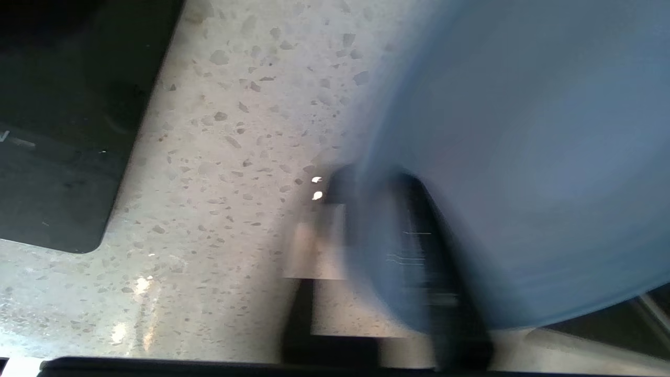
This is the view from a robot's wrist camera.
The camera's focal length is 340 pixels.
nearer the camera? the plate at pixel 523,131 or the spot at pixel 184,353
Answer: the plate at pixel 523,131
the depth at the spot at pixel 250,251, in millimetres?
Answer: 160 millimetres
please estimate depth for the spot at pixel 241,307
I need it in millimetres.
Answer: 187 millimetres
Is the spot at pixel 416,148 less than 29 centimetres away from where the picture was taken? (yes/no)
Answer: yes
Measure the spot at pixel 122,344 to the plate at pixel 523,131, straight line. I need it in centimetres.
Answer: 21.8 centimetres
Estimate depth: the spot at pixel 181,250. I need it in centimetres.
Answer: 15.3 centimetres
